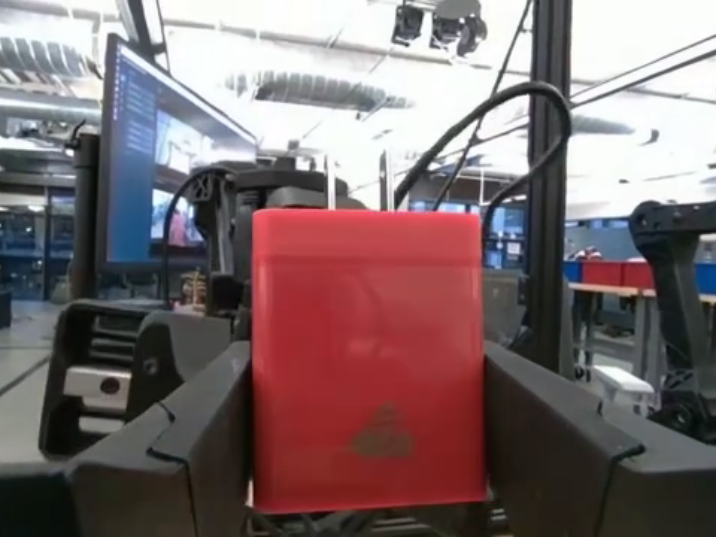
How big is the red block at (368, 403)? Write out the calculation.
Real size ≈ 5.6 cm
Edges: (366, 212), (370, 508)
Apparent size = √((370 - 366)² + (508 - 212)²) = 296 px
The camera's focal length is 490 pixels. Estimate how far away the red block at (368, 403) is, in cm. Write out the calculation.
Distance = focal length × real size / apparent size = 490 × 5.6 / 296 = 9.3 cm
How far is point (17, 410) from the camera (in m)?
3.187
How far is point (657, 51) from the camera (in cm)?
409.4
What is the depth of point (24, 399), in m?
3.408
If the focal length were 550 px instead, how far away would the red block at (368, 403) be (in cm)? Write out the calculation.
Distance = focal length × real size / apparent size = 550 × 5.6 / 296 = 10.4 cm
